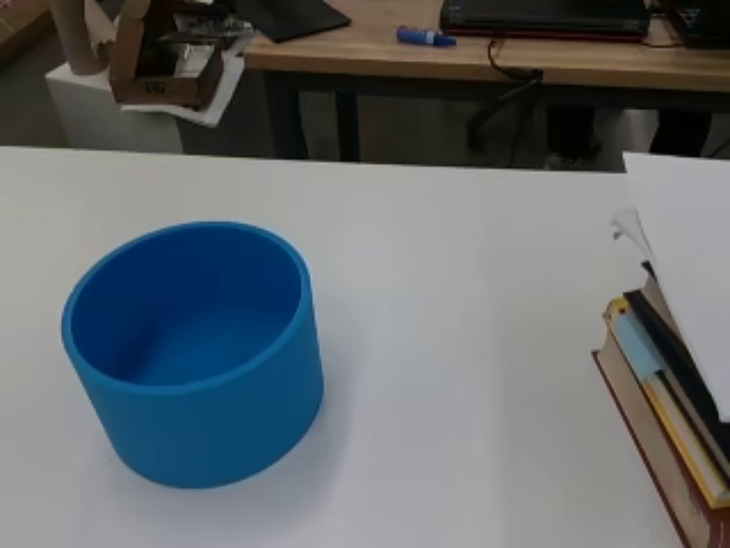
Operator: What's the depth to the spot at pixel (x=491, y=291)?
Robot: 608 mm.
Operator: How far is the spot at pixel (x=94, y=165) from me, looking through this camera?
Robot: 783 mm.
Operator: Please identify which of the spot at pixel (x=336, y=341) and the spot at pixel (x=299, y=172) is nearest the camera.
Robot: The spot at pixel (x=336, y=341).
Operator: From this vantage point, how far off is the spot at pixel (x=96, y=530)?
Robot: 459 mm.
Operator: What's the z-distance of the spot at pixel (x=354, y=85) from the camera?
Robot: 1264 mm.
Operator: Is the spot at pixel (x=39, y=108) less than 1400 mm out from the lens? Answer yes or no.
Robot: No.
